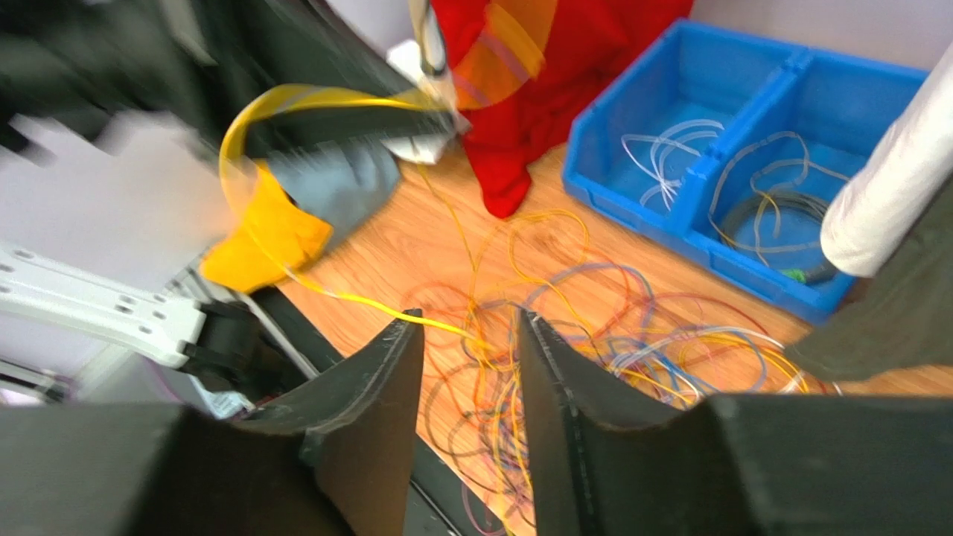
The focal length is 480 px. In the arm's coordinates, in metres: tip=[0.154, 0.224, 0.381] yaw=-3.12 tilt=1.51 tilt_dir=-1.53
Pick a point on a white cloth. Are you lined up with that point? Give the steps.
White cloth: pixel (878, 205)
Going straight down, the gripper lands at: (594, 509)
Error right in the image ≈ 0.198 m
Error up in the image ≈ 0.109 m
Image right, in the arm's axes = (cos(yaw), sin(yaw)) = (cos(-3.12), sin(-3.12)) = (-1.000, -0.022)
Image up, in the arm's axes = (-sin(yaw), cos(yaw)) = (0.022, -1.000)
Move = error right × image right + error up × image up = 0.198 × (-1.000, -0.022) + 0.109 × (0.022, -1.000) = (-0.196, -0.113) m
New position = tip + move = (0.154, 0.224) + (-0.196, -0.113) = (-0.042, 0.111) m
Length of the move = √((-0.196)² + (-0.113)²) = 0.226 m
Lined up (within 0.02 m)? 0.226 ≥ 0.02, so no
